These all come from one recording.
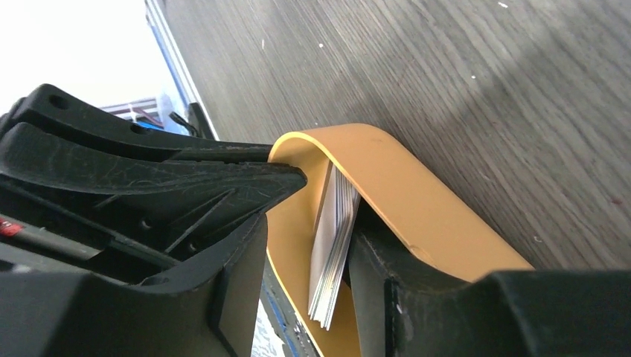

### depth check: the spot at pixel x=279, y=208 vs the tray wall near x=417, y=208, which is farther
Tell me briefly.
It would be the spot at pixel x=279, y=208.

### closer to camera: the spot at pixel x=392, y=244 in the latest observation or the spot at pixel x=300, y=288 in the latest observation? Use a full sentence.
The spot at pixel x=392, y=244 in the latest observation is closest.

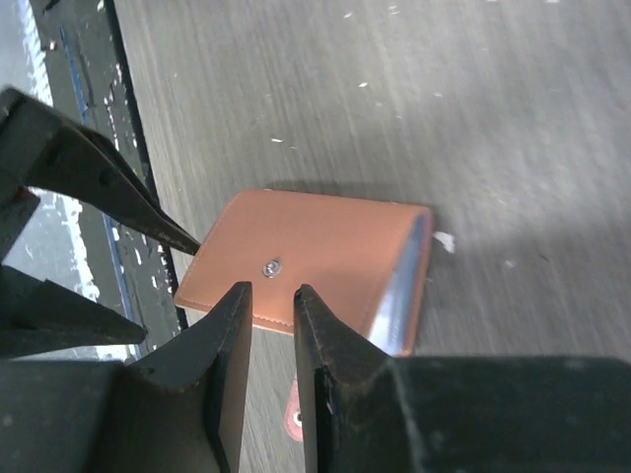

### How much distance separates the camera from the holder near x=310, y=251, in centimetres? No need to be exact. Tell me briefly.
Approximately 18 centimetres.

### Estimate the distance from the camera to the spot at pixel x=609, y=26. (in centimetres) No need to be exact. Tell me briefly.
Looks like 15 centimetres.

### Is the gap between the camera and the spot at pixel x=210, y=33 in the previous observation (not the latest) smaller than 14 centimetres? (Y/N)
N

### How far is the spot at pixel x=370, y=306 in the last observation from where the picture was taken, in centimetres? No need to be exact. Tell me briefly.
Looks like 16 centimetres.

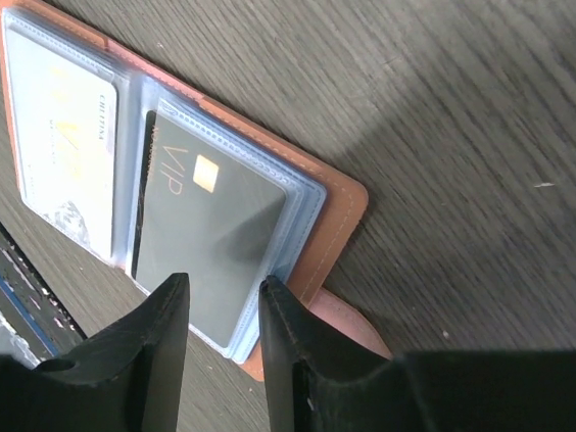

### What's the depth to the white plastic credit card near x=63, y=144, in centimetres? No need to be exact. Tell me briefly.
It's roughly 16 centimetres from the lens.

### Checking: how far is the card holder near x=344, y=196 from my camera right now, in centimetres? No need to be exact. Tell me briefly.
Its depth is about 12 centimetres.

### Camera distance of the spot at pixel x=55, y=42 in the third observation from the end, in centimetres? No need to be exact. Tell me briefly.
Close to 49 centimetres.

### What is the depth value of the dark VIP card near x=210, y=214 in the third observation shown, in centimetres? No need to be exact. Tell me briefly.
Around 14 centimetres.

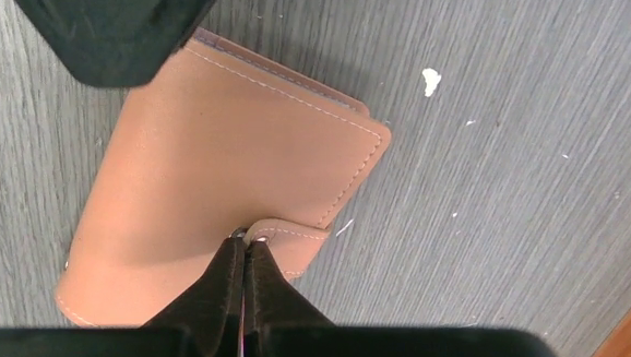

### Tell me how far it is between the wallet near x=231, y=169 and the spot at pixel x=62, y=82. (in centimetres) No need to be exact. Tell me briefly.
Close to 5 centimetres.

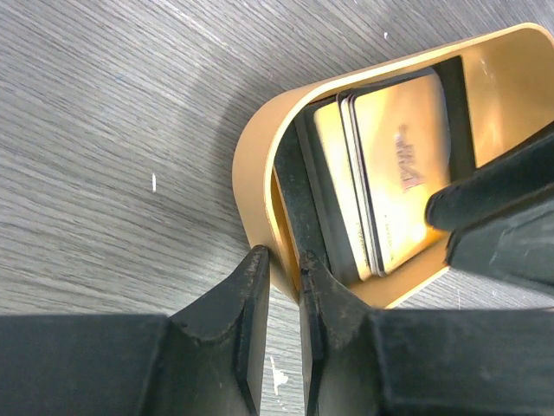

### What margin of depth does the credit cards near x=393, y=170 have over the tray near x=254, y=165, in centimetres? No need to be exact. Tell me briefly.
6 centimetres farther.

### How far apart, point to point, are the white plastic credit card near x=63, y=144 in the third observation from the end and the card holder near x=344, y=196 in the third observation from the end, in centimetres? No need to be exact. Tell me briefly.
About 11 centimetres.

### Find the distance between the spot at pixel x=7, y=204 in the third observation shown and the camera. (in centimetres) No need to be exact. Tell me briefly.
About 25 centimetres from the camera.

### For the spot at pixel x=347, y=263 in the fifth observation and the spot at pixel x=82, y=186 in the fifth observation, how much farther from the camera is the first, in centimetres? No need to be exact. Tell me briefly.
Just about 4 centimetres.

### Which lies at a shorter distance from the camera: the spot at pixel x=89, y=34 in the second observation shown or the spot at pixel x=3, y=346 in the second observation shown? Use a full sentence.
The nearer one is the spot at pixel x=3, y=346 in the second observation shown.

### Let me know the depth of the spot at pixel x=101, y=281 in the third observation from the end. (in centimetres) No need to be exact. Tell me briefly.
Roughly 23 centimetres.

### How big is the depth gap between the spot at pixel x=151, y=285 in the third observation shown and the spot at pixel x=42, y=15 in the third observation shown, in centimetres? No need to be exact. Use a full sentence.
The spot at pixel x=151, y=285 in the third observation shown is farther by 3 centimetres.

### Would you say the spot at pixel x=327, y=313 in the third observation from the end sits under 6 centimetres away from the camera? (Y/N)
N

